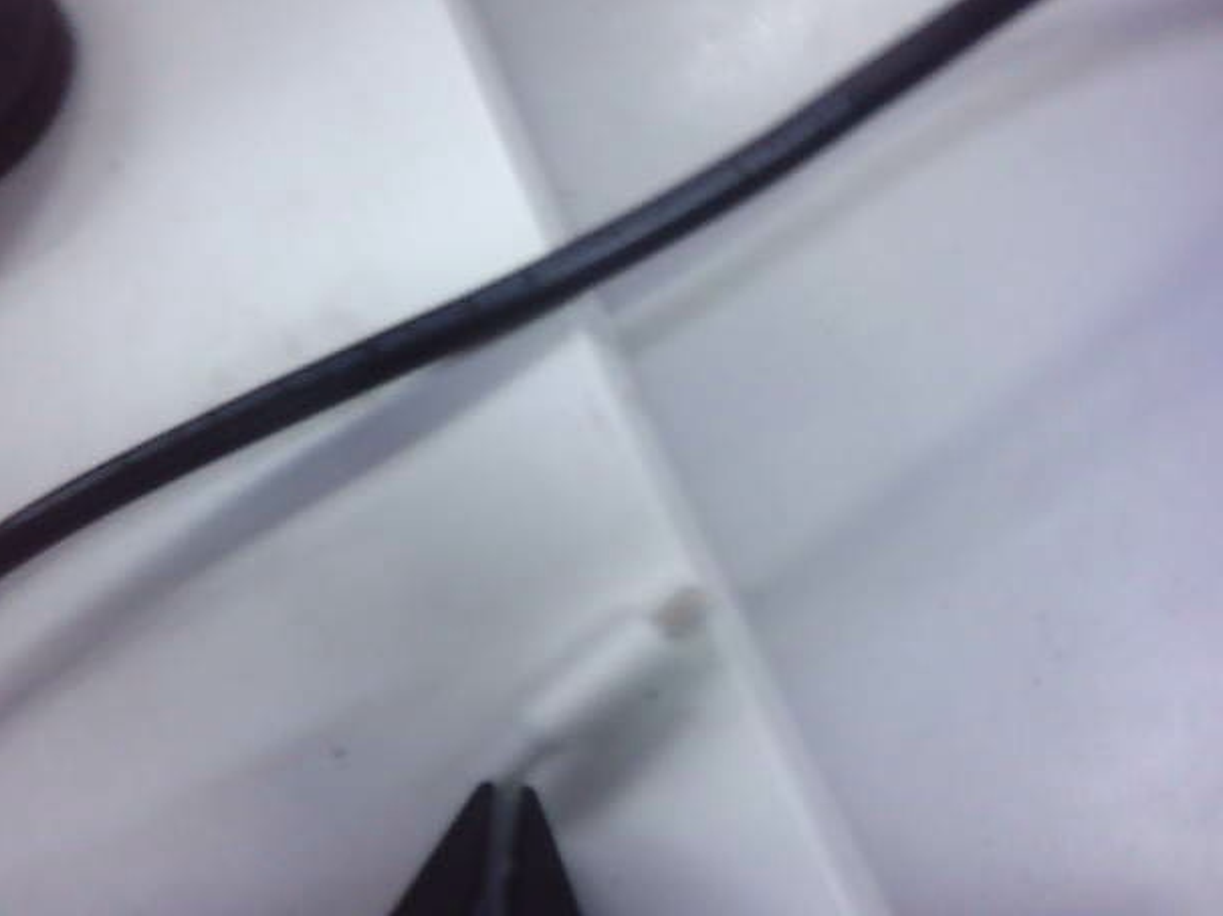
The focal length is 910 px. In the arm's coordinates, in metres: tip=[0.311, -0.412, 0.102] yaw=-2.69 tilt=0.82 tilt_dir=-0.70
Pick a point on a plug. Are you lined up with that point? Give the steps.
Plug: at (610, 674)
Spot straight below the gripper: (571, 781)
Gap right in the picture ≈ 0.005 m
Gap up in the picture ≈ 0.012 m
Picture right, in the arm's axes = (cos(yaw), sin(yaw)) = (cos(-2.69), sin(-2.69)) = (-0.900, -0.436)
Picture up, in the arm's axes = (-sin(yaw), cos(yaw)) = (0.436, -0.900)
Move = gap right × picture right + gap up × picture up = 0.005 × (-0.900, -0.436) + 0.012 × (0.436, -0.900) = (0.001, -0.013) m
Goal = tip + move = (0.311, -0.412) + (0.001, -0.013) = (0.312, -0.425) m
Length of the move = √(0.001² + (-0.013)²) = 0.013 m
Lined up (within 0.02 m)? 0.013 < 0.02, so yes
